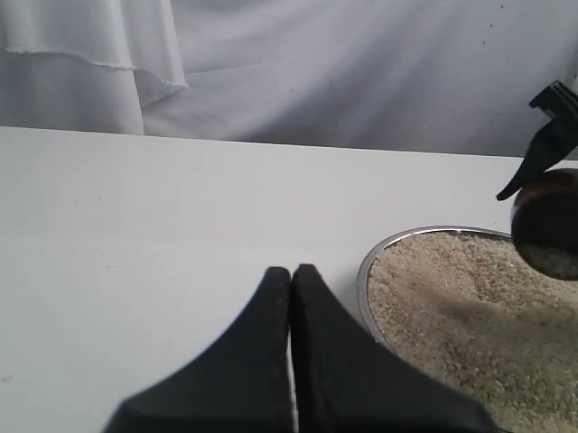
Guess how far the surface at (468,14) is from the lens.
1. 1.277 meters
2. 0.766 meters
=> 2
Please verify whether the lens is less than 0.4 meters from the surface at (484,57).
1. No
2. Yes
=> 1
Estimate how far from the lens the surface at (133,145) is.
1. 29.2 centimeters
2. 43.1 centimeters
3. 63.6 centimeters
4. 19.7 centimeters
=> 3
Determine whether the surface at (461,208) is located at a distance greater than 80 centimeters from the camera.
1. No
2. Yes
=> 1
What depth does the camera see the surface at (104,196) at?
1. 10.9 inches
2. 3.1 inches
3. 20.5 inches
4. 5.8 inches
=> 3
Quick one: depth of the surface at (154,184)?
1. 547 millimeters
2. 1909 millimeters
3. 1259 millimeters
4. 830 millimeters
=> 1
